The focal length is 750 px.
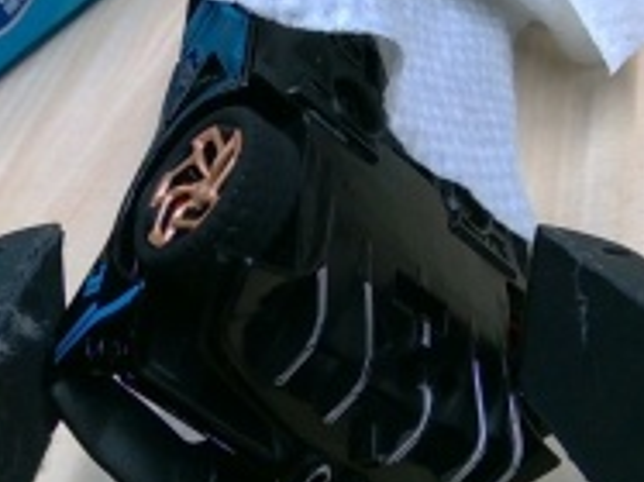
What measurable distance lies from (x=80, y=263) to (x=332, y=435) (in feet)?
0.377

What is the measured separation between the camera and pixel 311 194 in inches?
2.96

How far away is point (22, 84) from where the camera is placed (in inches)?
8.84

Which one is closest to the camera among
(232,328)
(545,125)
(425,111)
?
(232,328)

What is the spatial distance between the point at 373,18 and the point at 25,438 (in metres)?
0.064

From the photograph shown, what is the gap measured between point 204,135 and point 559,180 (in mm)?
102

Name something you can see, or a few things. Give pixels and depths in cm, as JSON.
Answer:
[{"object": "glossy black toy car", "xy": [311, 332], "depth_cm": 7.3}]

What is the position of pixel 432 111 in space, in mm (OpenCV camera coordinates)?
(18, -21, 126)

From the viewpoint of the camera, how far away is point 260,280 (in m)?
0.070

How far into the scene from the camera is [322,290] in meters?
0.074

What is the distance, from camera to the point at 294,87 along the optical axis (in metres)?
0.083

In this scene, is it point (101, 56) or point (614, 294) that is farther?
point (101, 56)

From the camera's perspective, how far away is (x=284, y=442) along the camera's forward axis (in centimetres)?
7.8

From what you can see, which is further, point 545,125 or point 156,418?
point 545,125

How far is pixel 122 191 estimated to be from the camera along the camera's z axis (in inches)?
7.34

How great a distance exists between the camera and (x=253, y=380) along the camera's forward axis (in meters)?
0.072

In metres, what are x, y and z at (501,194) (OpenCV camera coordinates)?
(0.030, -0.008, 0.134)
